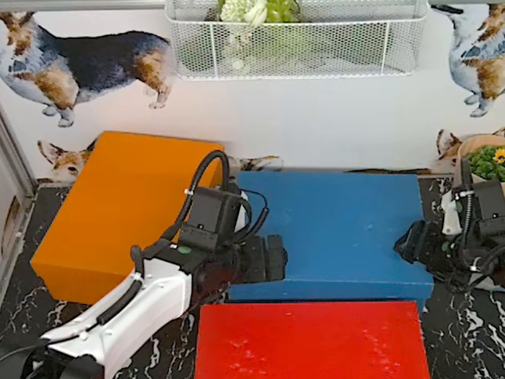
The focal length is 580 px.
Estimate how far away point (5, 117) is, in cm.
112.8
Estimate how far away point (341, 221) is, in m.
1.02
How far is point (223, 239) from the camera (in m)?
0.74
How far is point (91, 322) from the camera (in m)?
0.54
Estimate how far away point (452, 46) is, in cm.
106.1
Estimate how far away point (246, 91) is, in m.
1.13
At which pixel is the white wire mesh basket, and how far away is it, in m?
(221, 27), 0.855 m
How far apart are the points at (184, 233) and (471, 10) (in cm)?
65.3
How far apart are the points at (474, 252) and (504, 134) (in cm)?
56.0
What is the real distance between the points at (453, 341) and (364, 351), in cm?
21.7
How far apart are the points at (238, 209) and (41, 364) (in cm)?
32.4
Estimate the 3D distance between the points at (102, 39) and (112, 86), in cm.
10.0
